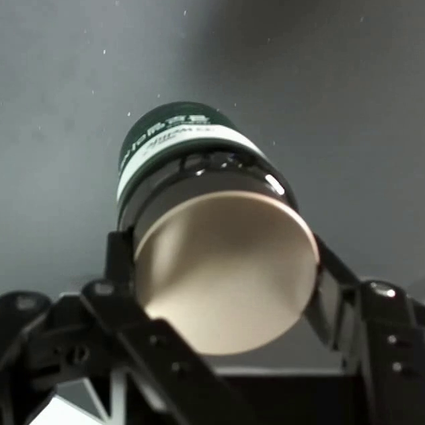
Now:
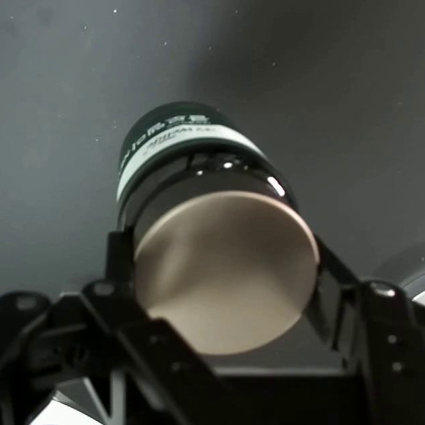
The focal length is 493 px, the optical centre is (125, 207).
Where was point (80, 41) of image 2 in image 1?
[99, 138]
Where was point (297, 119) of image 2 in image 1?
[299, 183]
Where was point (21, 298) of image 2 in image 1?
on the gripper
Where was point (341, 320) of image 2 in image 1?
on the gripper
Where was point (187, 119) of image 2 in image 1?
moved
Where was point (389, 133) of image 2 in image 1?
[384, 187]
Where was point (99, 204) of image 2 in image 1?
hidden
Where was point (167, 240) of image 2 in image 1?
moved
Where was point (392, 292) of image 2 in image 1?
on the gripper
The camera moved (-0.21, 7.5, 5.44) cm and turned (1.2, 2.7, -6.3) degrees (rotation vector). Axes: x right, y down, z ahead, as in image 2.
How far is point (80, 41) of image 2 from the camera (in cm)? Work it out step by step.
Match in image 1: (99, 138)
Lens distortion: small
With the camera's turn undone = (99, 138) rotated by (-1.2, -2.7, 6.3) degrees = (83, 145)
Parallax in y = 145 - 41 = 104 px
Pixels from centre = 145 - 207 = -62 px
Depth = (focal length * move down - pixels from centre * move ahead) / parallax = (493 * 7.5 - (-62) * 5.44) / 104 = (3697.5 - (-337.28)) / 104 = 4034.78 / 104 = 38.8 cm
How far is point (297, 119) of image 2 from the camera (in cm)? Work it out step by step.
Match in image 1: (299, 183)
Lens distortion: small
With the camera's turn undone = (299, 183) rotated by (-1.2, -2.7, 6.3) degrees = (274, 211)
Parallax in y = 211 - 119 = 92 px
Pixels from centre = 211 - 207 = 4 px
Depth = (focal length * move down - pixels from centre * move ahead) / parallax = (493 * 7.5 - 4 * 5.44) / 92 = (3697.5 - 21.76) / 92 = 3675.74 / 92 = 40.0 cm
